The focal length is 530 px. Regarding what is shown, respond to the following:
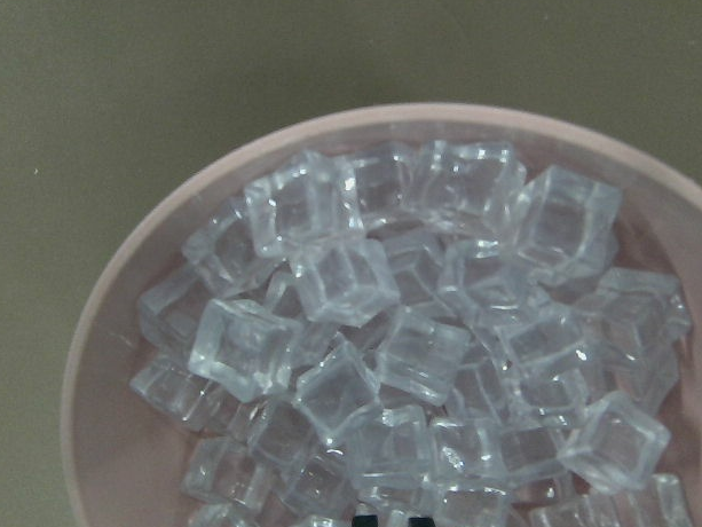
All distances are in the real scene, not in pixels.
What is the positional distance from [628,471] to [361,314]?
9.7cm

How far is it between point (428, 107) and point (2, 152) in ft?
0.621

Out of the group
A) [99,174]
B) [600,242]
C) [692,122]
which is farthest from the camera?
[99,174]

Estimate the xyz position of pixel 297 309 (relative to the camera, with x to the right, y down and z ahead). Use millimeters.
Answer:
(-16, 14, 161)

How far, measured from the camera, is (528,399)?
173 millimetres

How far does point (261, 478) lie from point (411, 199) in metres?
0.111

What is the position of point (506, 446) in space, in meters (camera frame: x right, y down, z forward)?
(0.053, 0.062, 0.181)

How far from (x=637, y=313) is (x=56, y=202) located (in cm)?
23.6

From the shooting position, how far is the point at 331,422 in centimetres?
17.2

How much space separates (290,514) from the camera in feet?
0.613

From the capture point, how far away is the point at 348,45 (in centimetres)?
20.4

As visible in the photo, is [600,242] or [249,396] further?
[249,396]

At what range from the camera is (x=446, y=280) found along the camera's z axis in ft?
0.521

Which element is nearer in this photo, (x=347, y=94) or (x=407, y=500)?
(x=407, y=500)

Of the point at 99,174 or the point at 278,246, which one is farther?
the point at 99,174

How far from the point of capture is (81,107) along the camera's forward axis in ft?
0.747

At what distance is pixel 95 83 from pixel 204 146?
0.175 feet

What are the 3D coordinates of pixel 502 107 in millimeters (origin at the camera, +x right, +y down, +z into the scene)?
(57, -59, 200)

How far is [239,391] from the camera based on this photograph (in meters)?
0.169

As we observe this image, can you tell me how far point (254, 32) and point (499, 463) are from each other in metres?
0.184

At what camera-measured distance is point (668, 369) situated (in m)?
0.165

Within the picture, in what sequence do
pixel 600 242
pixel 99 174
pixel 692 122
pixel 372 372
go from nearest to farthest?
1. pixel 600 242
2. pixel 372 372
3. pixel 692 122
4. pixel 99 174

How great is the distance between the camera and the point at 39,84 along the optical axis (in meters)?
0.228
